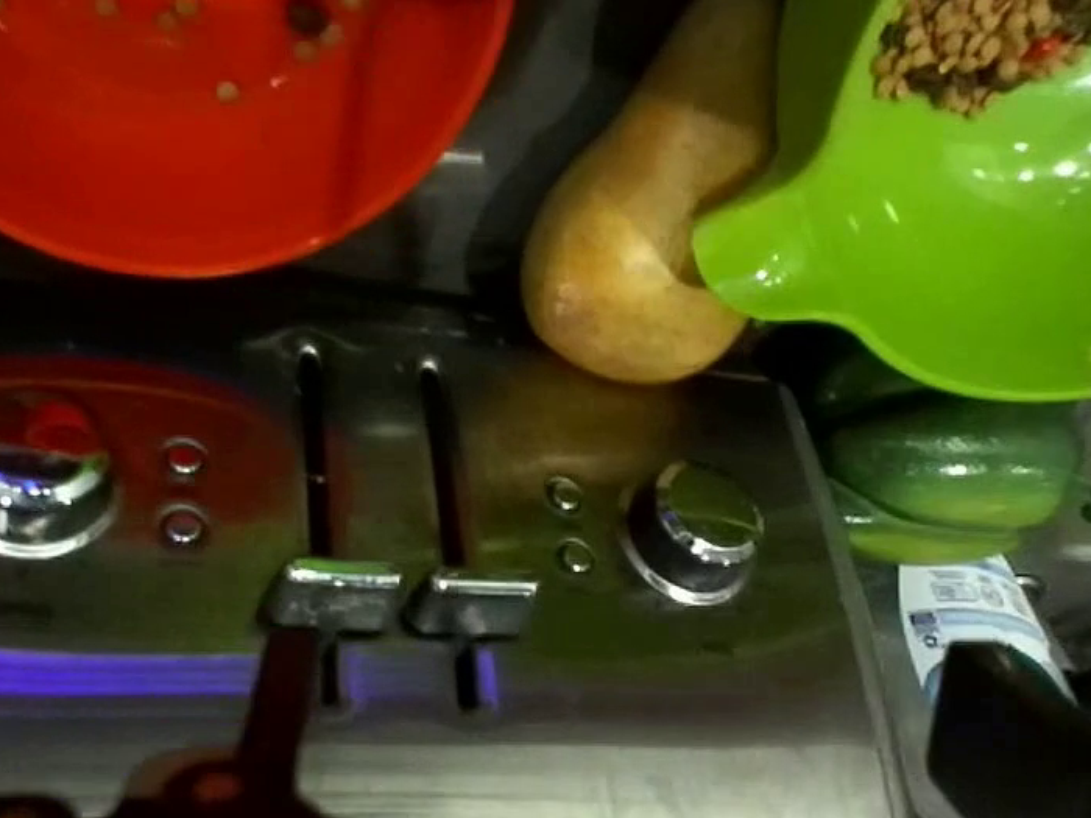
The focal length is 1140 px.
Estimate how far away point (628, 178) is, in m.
0.277
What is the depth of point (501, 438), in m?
0.301
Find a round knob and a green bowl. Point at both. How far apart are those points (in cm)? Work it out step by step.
Round knob: at (692, 516), depth ≈ 28.8 cm
Green bowl: at (1018, 236), depth ≈ 29.2 cm
Offset in the image plane ≈ 11.1 cm
Depth offset = 29.2 - 28.8 = 0.4 cm
Total distance = sqrt(offset in the image plane^2 + depth offset^2) = sqrt(11.1^2 + 0.4^2) = 11.1 cm
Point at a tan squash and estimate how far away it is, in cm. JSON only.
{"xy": [624, 309], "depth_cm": 28.5}
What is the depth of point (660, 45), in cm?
29.4
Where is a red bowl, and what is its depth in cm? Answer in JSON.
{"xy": [49, 103], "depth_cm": 26.6}
